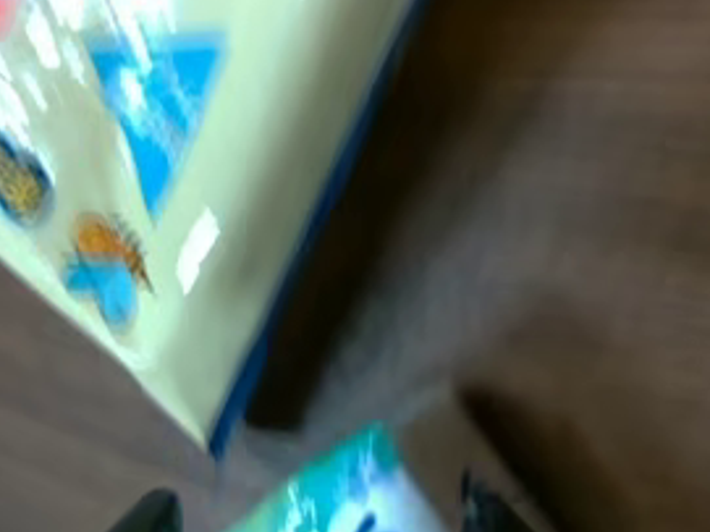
**Question:** Is distance camera to the point at (433, 210) smaller than 7 cm?
A) No B) Yes
**Answer:** A

**Question:** If you stretched a string from the point at (61, 368) straight to the point at (533, 302), how long would it be?
A) 15.9 cm B) 7.3 cm C) 10.8 cm D) 4.9 cm
**Answer:** C

**Question:** If you measured from the camera, would the point at (472, 517) or the point at (61, 368) be closer?
A) the point at (61, 368) B) the point at (472, 517)
**Answer:** B

**Question:** Estimate how far from the lens the point at (533, 302) is.
A) 13.0 cm B) 23.1 cm
**Answer:** A

